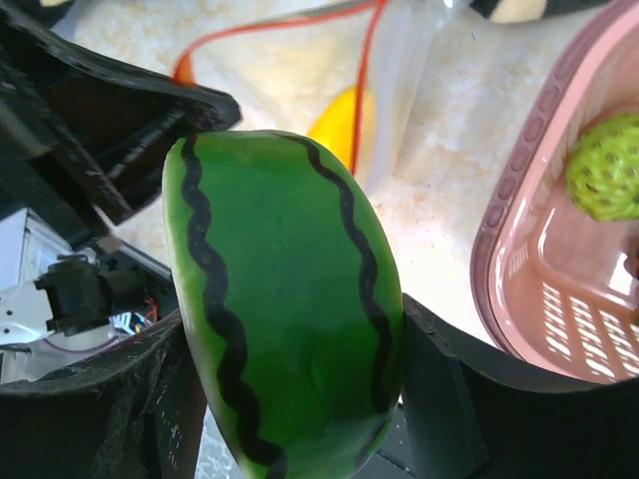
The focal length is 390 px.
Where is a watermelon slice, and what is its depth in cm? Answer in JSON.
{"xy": [285, 299], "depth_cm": 10.2}
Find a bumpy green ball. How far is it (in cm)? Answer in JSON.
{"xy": [606, 168], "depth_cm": 25.1}
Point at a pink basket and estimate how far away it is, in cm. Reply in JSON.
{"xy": [499, 230], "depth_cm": 19.6}
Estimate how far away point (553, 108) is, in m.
0.181
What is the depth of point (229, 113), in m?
0.204
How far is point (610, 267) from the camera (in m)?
0.319
